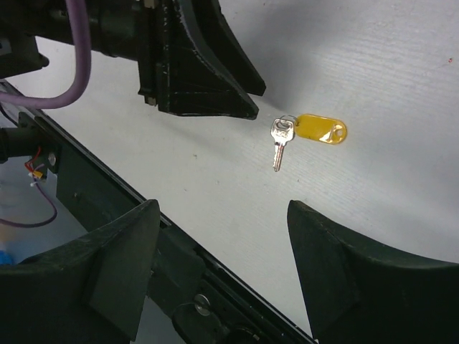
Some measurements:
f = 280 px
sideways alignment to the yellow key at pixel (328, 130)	9.4 cm right.
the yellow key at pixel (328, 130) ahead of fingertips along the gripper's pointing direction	10.9 cm.
